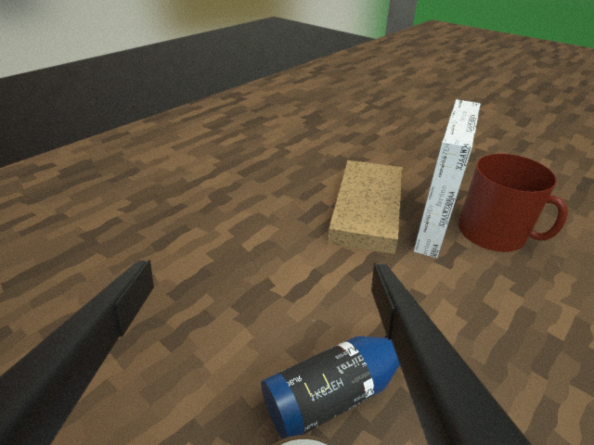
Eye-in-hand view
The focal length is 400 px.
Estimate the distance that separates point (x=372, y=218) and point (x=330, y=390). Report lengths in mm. 265
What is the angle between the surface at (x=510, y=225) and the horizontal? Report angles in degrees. 89
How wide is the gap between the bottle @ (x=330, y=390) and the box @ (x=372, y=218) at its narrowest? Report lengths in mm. 144
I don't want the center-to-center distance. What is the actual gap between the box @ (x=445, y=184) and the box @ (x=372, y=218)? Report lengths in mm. 24
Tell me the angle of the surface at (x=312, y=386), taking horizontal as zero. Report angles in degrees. 16
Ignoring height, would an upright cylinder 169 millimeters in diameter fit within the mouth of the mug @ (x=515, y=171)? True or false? false
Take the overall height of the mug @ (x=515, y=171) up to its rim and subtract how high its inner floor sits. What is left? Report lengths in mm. 94
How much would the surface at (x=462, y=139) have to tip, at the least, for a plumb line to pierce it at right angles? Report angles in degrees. 0
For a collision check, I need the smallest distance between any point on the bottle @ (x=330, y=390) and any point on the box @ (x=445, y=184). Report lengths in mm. 156
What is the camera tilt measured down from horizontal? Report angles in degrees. 39
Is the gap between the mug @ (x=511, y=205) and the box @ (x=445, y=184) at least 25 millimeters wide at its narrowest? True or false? false
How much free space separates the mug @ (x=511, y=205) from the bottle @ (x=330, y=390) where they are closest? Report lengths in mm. 216
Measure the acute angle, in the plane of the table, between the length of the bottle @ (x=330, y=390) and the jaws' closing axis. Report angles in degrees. 28
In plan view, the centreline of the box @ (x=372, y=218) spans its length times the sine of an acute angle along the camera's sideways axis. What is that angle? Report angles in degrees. 13
